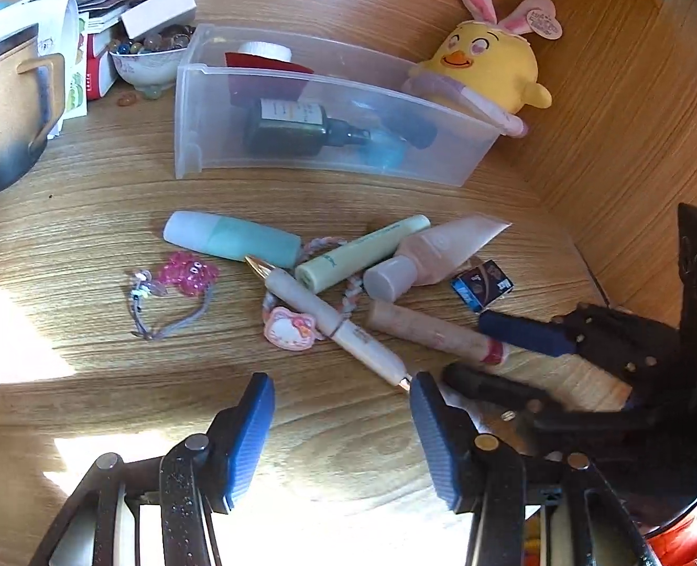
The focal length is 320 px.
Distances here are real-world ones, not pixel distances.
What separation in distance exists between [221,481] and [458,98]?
0.38 meters

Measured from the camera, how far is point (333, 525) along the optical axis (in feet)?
0.32

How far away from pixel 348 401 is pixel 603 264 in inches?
13.95

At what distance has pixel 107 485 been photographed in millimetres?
50

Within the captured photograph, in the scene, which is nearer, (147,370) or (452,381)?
(147,370)

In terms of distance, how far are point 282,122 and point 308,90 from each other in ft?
0.09

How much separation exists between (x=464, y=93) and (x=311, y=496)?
37.4 cm

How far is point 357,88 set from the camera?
0.17 metres

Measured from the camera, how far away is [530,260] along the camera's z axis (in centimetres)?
26.0

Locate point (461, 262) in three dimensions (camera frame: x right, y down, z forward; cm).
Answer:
(7.1, -1.4, 19.5)

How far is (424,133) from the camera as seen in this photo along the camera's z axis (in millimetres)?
223

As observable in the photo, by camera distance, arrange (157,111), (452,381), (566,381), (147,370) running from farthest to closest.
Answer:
(157,111) > (566,381) > (452,381) > (147,370)

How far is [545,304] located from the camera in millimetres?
229

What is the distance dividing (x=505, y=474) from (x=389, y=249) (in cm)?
13.5

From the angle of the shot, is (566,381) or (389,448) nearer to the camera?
(389,448)

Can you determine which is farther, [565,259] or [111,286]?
[565,259]

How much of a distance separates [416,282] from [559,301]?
0.17 metres

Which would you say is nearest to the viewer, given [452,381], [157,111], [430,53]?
[452,381]

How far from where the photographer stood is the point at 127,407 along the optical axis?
0.325 ft

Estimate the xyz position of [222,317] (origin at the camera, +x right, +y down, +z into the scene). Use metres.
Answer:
(-0.057, 0.015, 0.138)

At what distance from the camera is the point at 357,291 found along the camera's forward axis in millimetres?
165

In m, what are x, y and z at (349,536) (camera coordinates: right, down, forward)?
(0.001, 0.098, 0.097)

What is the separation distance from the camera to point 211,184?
18.9 cm
